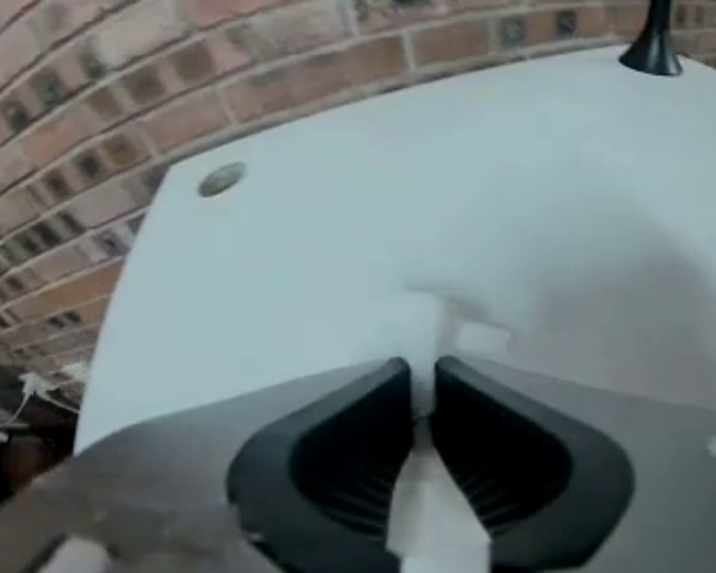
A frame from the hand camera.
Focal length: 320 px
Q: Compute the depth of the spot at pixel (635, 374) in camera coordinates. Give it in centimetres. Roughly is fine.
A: 12cm
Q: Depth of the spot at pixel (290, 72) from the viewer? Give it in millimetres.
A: 322mm
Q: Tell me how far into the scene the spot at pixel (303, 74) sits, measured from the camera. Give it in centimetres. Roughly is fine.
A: 33cm
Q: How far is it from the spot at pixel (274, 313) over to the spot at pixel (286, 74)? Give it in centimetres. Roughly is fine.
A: 29cm
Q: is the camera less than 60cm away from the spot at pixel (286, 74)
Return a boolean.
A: true
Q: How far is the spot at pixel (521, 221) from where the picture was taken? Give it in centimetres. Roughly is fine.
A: 19cm
